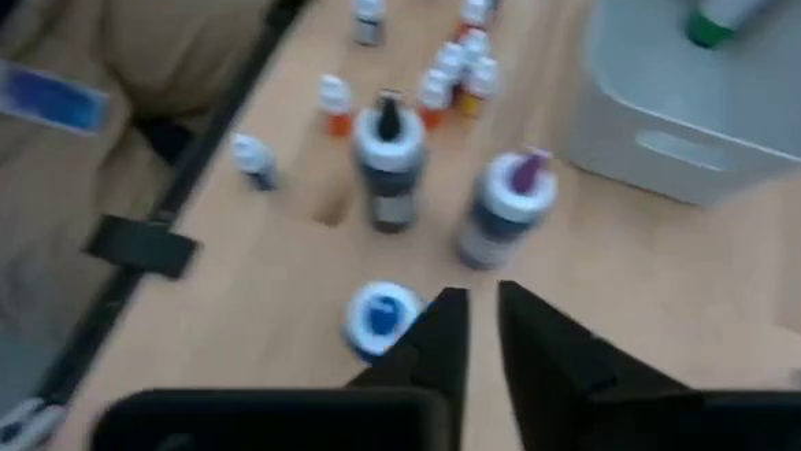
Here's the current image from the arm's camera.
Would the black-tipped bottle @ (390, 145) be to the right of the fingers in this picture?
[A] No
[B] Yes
A
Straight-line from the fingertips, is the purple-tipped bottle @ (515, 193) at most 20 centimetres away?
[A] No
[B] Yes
B
